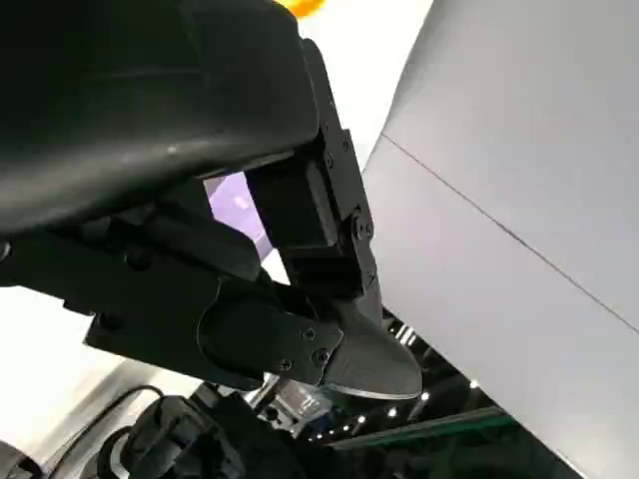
Out of pixel column 613, row 100 and pixel column 577, row 231, the one further from the camera is pixel column 577, row 231.
Pixel column 538, row 287 is at a depth of 54.2 centimeters.
From the lens, pixel column 607, row 442 is about 60.3 centimeters away.
The depth of pixel column 405, row 240 is 66.6 centimeters.
From where the picture was taken, pixel column 597, row 403 is about 57.7 centimeters away.
The estimated distance from pixel column 607, row 442 to pixel column 613, row 100 is 52.8 centimeters.
